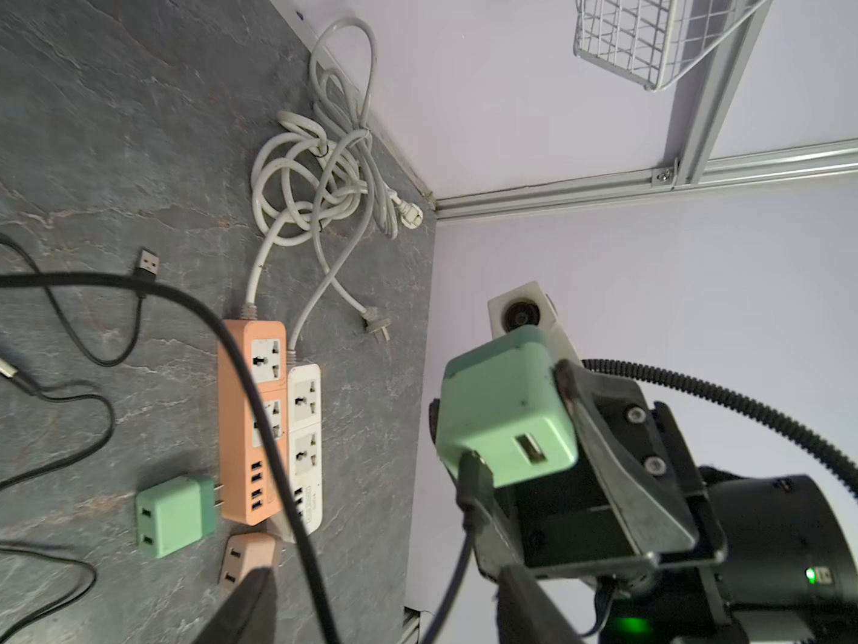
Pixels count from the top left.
Current distance from fingertips to the green adapter at pixel (501, 407)? (in m) 0.057 meters
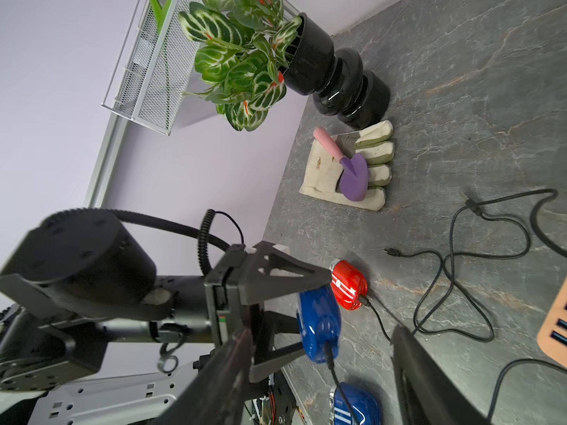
Current distance from fingertips to the black plug at pixel (471, 204)? (in m) 0.236 meters
